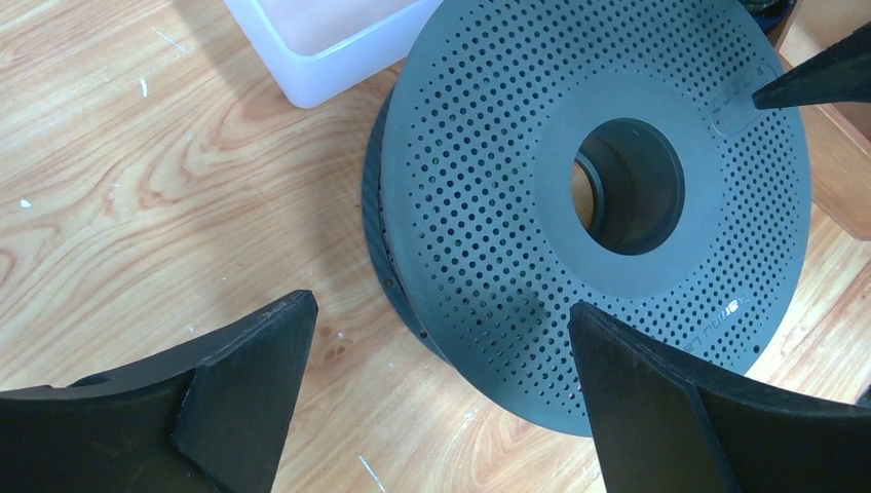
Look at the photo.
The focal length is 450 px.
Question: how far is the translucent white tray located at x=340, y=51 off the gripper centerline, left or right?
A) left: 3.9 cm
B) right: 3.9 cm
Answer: A) left: 3.9 cm

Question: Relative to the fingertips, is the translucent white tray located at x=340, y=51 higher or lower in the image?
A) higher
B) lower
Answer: A) higher

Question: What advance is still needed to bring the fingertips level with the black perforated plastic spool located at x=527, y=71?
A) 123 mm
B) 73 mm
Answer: B) 73 mm

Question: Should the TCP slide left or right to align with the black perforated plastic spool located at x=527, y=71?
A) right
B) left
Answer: A) right

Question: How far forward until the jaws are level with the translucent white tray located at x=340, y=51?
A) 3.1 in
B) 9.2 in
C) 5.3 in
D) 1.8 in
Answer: A) 3.1 in

